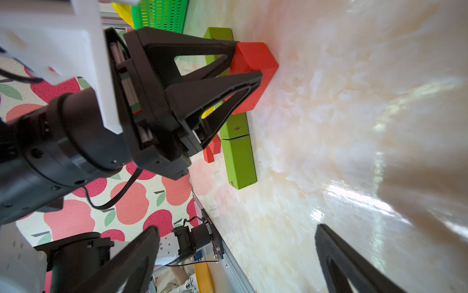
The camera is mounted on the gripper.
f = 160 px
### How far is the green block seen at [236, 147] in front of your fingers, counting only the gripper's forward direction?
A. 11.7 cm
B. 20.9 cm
A

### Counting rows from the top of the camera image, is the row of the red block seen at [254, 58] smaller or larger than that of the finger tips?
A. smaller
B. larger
A

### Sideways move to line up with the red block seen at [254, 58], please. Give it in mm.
right: 15 mm

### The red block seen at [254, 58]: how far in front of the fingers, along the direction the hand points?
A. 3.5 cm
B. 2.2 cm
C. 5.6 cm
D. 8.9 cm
D

